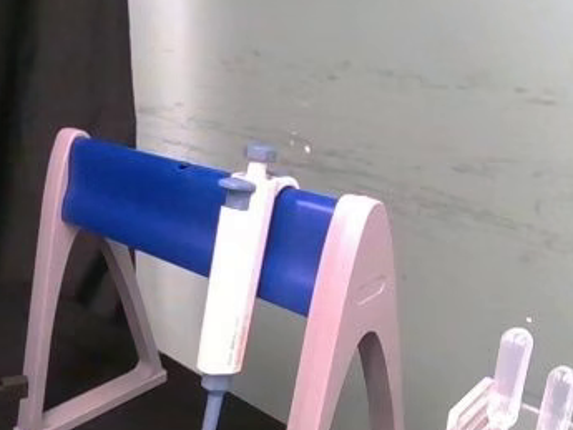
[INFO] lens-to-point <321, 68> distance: 85 cm
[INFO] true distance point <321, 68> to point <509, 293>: 35 cm
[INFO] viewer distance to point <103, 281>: 100 cm
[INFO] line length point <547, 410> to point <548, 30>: 47 cm
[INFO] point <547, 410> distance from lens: 31 cm
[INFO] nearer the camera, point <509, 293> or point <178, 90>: point <509, 293>
